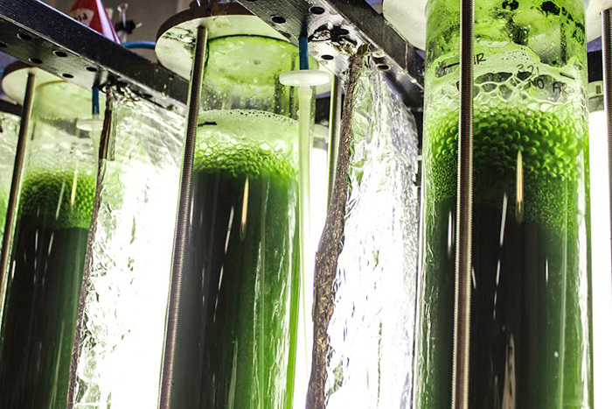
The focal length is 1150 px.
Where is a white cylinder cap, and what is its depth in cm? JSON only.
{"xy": [305, 78], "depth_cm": 105.6}
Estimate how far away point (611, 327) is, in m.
1.065
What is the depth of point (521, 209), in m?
0.959
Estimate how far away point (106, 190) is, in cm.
118.5
